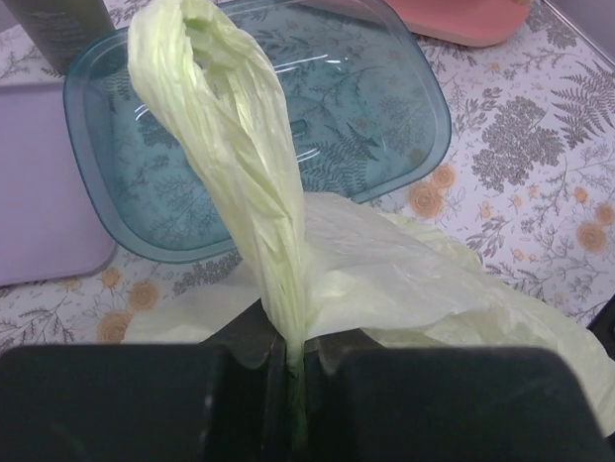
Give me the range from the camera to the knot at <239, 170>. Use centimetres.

9.5cm

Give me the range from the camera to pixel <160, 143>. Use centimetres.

43.6cm

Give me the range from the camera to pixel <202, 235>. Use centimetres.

41.7cm

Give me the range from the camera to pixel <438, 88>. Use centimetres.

41.1cm

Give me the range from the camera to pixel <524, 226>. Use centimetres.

47.7cm

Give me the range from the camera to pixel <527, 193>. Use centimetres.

49.0cm

